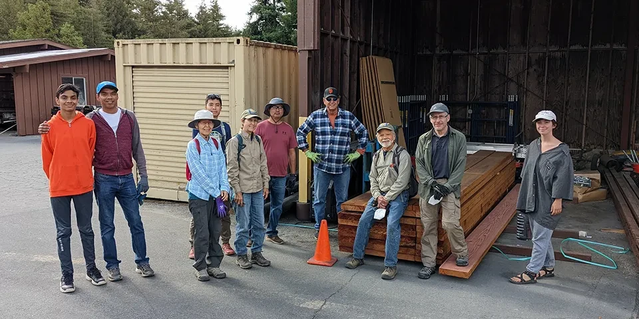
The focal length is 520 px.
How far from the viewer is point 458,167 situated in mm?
5891

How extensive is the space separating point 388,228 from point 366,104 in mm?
5045

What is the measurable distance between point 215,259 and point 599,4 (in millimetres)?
12425

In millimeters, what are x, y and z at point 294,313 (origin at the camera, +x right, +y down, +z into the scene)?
(-242, 1495, 5043)

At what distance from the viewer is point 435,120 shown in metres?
5.89

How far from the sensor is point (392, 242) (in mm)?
6094

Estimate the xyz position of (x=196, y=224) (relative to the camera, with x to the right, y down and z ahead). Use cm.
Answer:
(-139, 73, 586)

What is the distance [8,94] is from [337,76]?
23.2 meters

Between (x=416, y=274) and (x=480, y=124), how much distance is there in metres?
9.81

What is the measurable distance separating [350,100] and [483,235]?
4.38m

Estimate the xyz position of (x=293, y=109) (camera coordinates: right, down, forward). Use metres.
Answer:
(-0.53, -1.02, 10.70)

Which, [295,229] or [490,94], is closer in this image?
[295,229]

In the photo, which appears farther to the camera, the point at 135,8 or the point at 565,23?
the point at 135,8

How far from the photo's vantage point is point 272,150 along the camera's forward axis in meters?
7.21

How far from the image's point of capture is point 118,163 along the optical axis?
575 cm

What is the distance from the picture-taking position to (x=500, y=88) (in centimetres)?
1466

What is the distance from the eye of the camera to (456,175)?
5891 millimetres

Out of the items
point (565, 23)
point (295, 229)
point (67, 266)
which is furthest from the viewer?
point (565, 23)

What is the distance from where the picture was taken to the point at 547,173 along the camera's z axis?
18.4 ft

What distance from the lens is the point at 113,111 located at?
19.1 ft

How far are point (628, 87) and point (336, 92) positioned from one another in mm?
9440

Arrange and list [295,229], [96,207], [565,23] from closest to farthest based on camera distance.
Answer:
[295,229]
[96,207]
[565,23]
